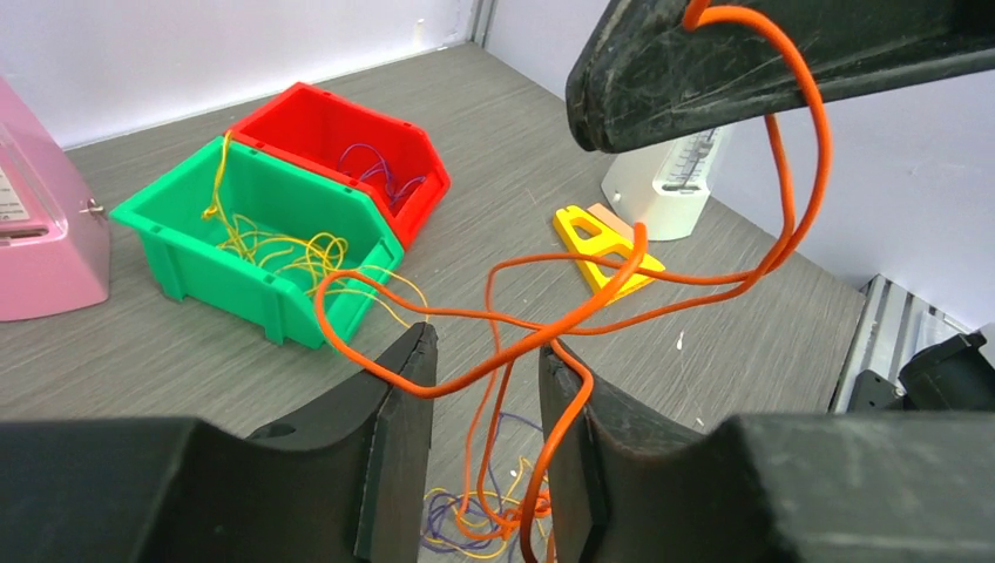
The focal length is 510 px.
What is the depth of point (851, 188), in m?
0.646
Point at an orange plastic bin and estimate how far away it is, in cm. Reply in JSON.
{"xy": [350, 143], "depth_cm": 53.6}
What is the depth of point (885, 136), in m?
0.599
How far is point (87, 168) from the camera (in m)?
0.475
